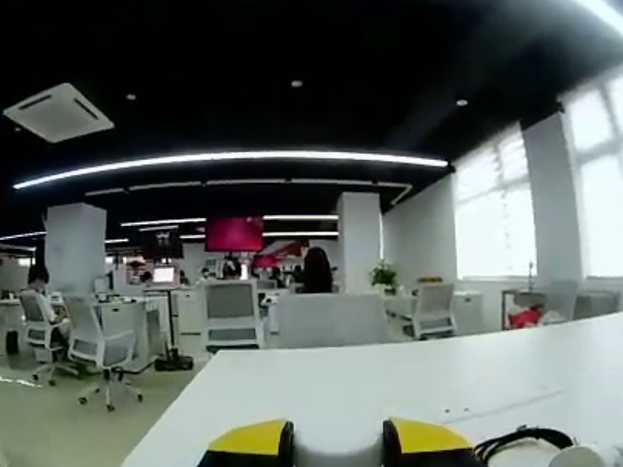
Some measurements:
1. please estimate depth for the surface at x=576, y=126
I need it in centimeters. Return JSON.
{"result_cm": 225.7}
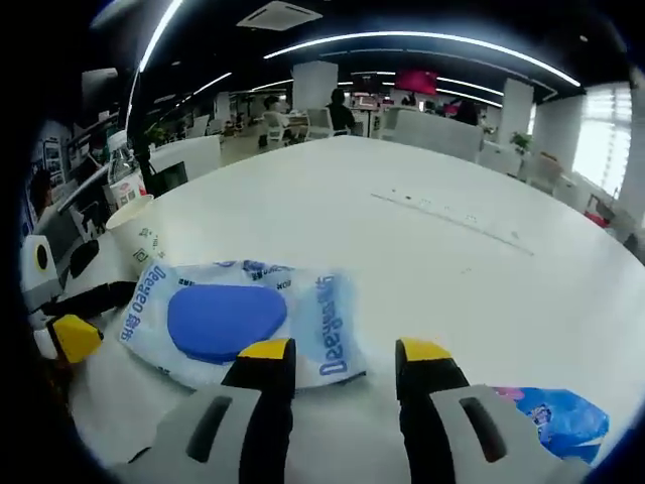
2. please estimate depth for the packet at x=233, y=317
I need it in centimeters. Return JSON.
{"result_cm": 13.7}
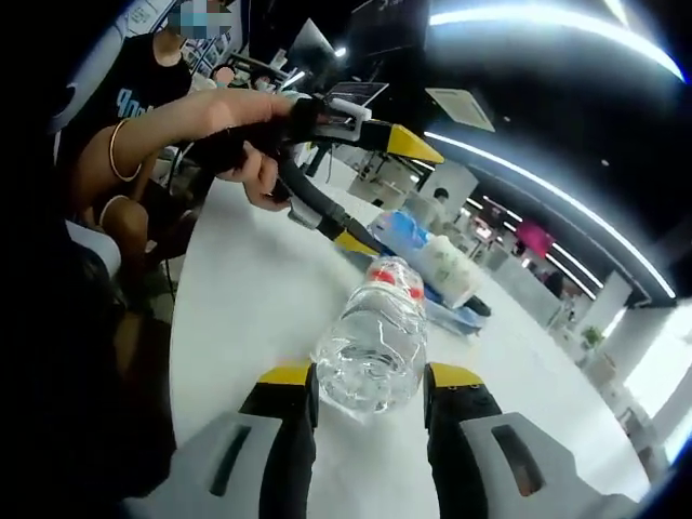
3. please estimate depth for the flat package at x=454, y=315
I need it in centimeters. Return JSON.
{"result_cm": 26.8}
